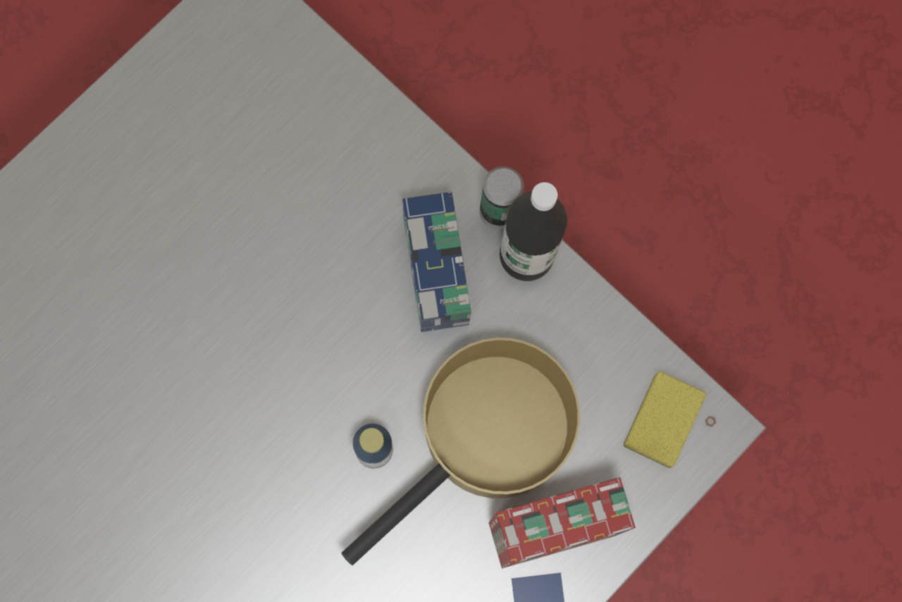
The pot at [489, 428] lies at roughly 2.02 m from the camera.
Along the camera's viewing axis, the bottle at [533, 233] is 1.86 m out.
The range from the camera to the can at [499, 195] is 1.95 m.
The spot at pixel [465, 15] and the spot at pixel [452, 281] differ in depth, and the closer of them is the spot at pixel [452, 281].
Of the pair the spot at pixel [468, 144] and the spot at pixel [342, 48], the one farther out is the spot at pixel [468, 144].
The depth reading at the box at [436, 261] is 1.97 m.
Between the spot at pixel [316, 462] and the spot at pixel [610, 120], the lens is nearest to the spot at pixel [316, 462].
